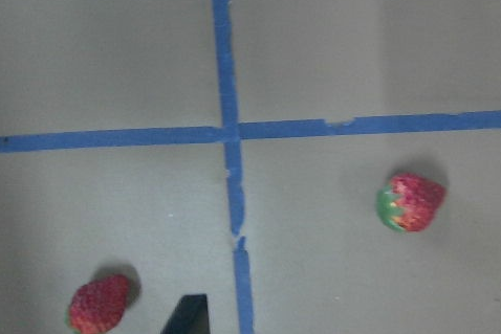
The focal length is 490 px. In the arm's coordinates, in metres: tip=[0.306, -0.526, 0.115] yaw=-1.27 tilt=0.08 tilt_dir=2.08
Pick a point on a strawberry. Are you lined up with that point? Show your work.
Strawberry: at (407, 204)
Going straight down, the gripper lands at: (356, 202)
Offset right in the image ~ 0.026 m
Offset up in the image ~ 0.007 m
Image right, in the arm's axes = (cos(yaw), sin(yaw)) = (cos(-1.27), sin(-1.27)) = (0.296, -0.955)
Image up, in the arm's axes = (-sin(yaw), cos(yaw)) = (0.955, 0.296)
Move = offset right * image right + offset up * image up = 0.026 * (0.296, -0.955) + 0.007 * (0.955, 0.296) = (0.014, -0.023) m
Goal = tip + move = (0.306, -0.526) + (0.014, -0.023) = (0.320, -0.549) m
Length of the move = sqrt(0.014**2 + (-0.023)**2) = 0.027 m
Lined up (within 0.02 m)? 0.027 >= 0.02, so no
